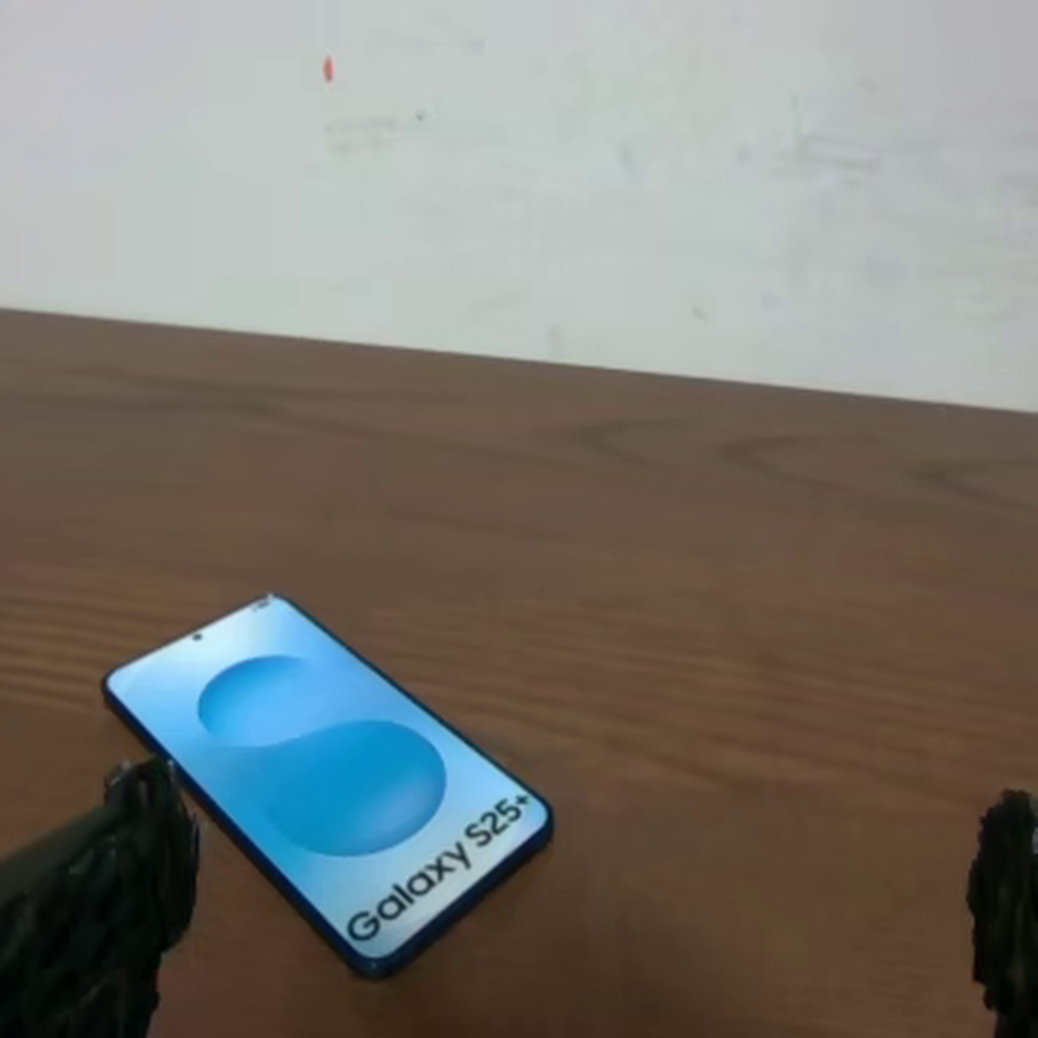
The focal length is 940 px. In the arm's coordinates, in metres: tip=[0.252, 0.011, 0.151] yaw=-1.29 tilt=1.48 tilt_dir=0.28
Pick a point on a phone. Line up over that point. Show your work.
Phone: at (382, 820)
Where the gripper would land: below the picture
Gap right in the picture ≈ -0.050 m
Gap up in the picture ≈ 0.132 m
Picture right, in the arm's axes = (cos(yaw), sin(yaw)) = (cos(-1.29), sin(-1.29)) = (0.277, -0.961)
Picture up, in the arm's axes = (-sin(yaw), cos(yaw)) = (0.961, 0.277)
Move = gap right * picture right + gap up * picture up = -0.050 * (0.277, -0.961) + 0.132 * (0.961, 0.277) = (0.113, 0.085) m
New position = tip + move = (0.252, 0.011) + (0.113, 0.085) = (0.365, 0.096) m
Length of the move = sqrt(0.113^2 + 0.085^2) = 0.141 m
Lined up before moving (within 0.02 m)? 0.141 >= 0.02, so no
